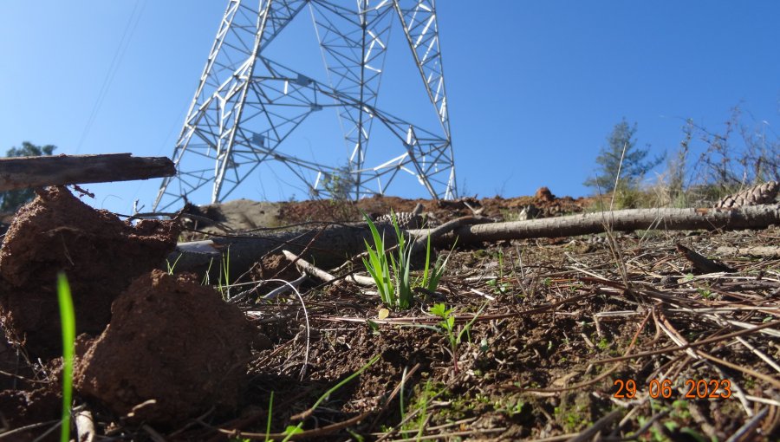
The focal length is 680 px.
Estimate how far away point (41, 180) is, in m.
0.780
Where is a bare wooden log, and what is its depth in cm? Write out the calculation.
Location: (291, 240)
Edge pixels: (168, 261), (393, 235)
Apparent span = √((393 - 168)² + (261 - 235)²) = 226 px
True span ≈ 43.4 cm
Depth = focal length · true span / apparent span = 680 · 43.4 / 226 = 130.6 cm
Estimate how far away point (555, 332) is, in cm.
68.1
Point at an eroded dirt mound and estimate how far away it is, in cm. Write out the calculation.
Location: (168, 352)
Edge pixels: (74, 381), (248, 326)
Apparent span = √((248 - 74)² + (381 - 326)²) = 182 px
True span ≈ 16.7 cm
Depth = focal length · true span / apparent span = 680 · 16.7 / 182 = 62.4 cm
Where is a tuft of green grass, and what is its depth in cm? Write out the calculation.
Location: (399, 267)
Edge pixels: (363, 213), (432, 291)
Apparent span = √((432 - 363)² + (291 - 213)²) = 104 px
True span ≈ 12.7 cm
Depth = focal length · true span / apparent span = 680 · 12.7 / 104 = 83.0 cm
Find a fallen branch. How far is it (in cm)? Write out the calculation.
Location: (321, 272)
Edge pixels: (282, 252), (373, 284)
Apparent span = √((373 - 282)² + (284 - 252)²) = 96 px
True span ≈ 15.4 cm
Depth = focal length · true span / apparent span = 680 · 15.4 / 96 = 109.1 cm
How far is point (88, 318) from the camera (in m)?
0.733
